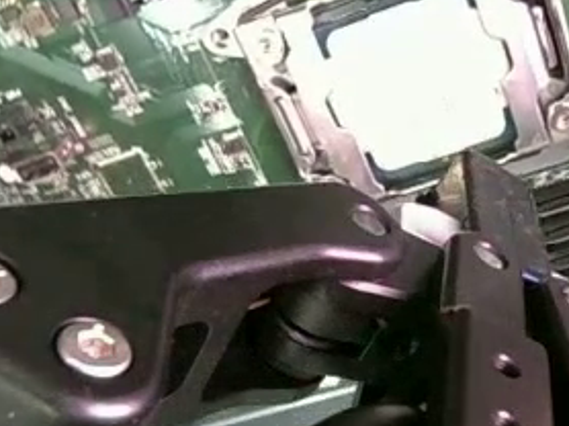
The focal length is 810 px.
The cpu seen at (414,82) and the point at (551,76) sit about 38mm from each other.
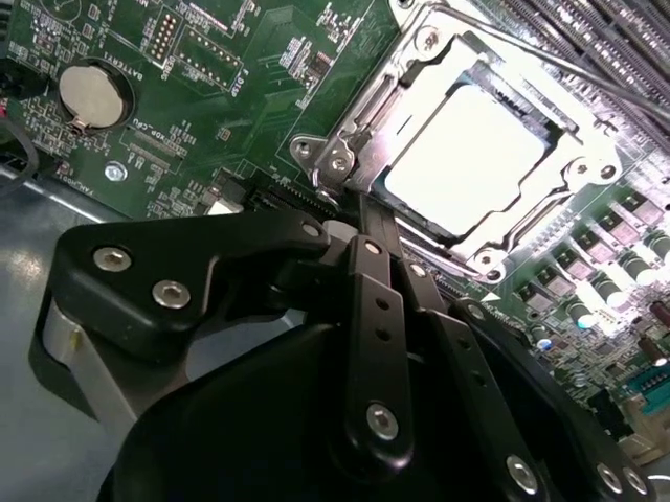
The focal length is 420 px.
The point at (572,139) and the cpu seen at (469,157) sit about 34mm from each other.
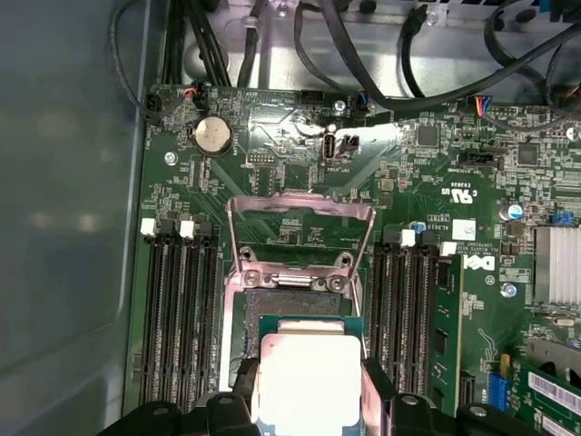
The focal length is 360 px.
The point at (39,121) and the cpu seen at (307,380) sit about 141mm from each other.
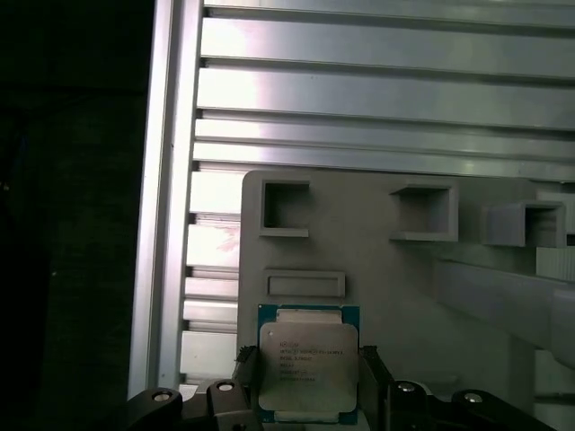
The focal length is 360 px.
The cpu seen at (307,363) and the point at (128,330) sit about 1086mm from each other.
